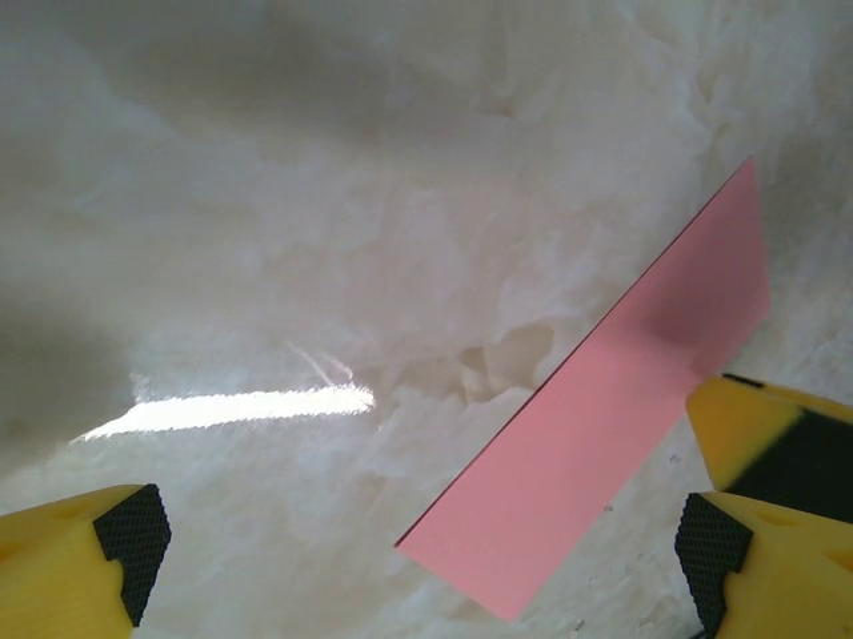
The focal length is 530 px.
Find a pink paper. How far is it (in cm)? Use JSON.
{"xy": [511, 518], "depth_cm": 20.6}
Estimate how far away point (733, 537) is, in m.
0.079
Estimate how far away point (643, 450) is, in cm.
24.9
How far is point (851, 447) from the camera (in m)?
0.144
